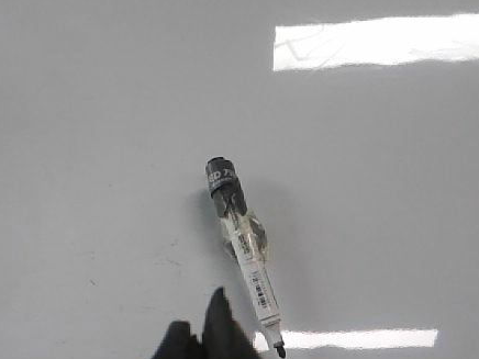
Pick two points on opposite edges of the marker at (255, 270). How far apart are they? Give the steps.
Physical size ≈ 13.6 cm
Endpoints: (220, 157), (283, 357)
Size in pixels = sqrt((283 - 220)^2 + (357 - 157)^2) = 210 px
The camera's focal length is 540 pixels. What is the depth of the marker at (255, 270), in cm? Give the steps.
Depth = focal length * physical size / size in pixels = 540 * 13.6 / 210 = 35.0 cm
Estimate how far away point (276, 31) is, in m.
0.417
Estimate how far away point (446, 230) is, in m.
0.370
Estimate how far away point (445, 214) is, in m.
0.372
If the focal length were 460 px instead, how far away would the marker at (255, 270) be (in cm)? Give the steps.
Depth = focal length * physical size / size in pixels = 460 * 13.6 / 210 = 29.8 cm
